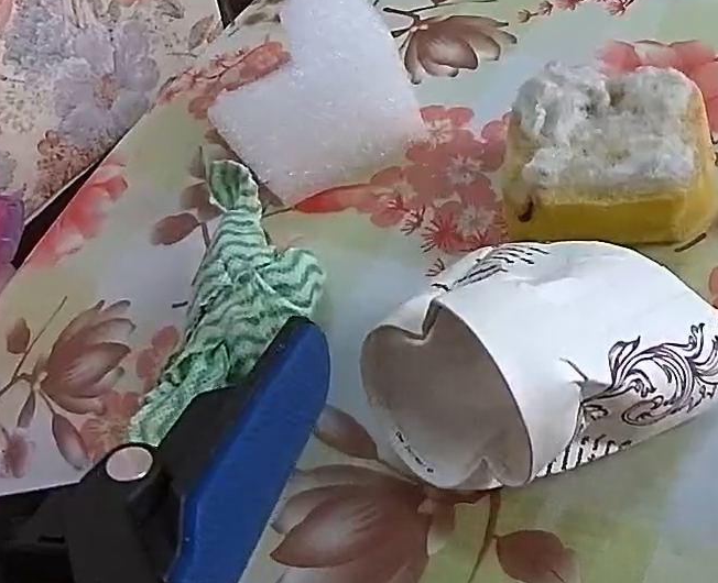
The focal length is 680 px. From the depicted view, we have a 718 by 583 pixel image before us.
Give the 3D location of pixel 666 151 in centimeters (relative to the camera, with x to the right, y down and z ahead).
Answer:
(8.7, -3.9, 17.6)

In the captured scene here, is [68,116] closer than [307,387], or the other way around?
[307,387]

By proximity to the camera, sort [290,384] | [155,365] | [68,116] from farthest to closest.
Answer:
[68,116] > [155,365] > [290,384]

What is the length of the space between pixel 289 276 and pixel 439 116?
0.10 meters

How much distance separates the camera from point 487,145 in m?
0.24

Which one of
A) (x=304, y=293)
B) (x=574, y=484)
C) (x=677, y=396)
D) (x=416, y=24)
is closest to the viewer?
(x=677, y=396)

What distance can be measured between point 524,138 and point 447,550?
4.87 inches

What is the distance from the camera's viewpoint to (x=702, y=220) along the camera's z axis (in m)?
0.18

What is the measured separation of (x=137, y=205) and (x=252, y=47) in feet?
0.36

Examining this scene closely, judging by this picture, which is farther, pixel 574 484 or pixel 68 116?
pixel 68 116

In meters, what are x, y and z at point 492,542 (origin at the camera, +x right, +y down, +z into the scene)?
(0.030, 0.065, 0.164)

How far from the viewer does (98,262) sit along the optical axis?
287mm

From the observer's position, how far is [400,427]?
165 millimetres

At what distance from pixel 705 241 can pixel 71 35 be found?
0.60 metres

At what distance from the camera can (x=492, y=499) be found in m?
0.17

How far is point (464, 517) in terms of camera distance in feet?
0.56

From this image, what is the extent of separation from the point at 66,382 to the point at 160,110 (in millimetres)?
156

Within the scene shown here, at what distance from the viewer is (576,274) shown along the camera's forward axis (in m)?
0.15

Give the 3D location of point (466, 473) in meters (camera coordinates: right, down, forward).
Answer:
(0.022, 0.042, 0.152)

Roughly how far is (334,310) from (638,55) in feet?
0.51

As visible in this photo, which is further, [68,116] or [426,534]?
[68,116]

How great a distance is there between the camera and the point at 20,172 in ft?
1.90

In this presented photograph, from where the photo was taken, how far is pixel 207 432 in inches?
3.74
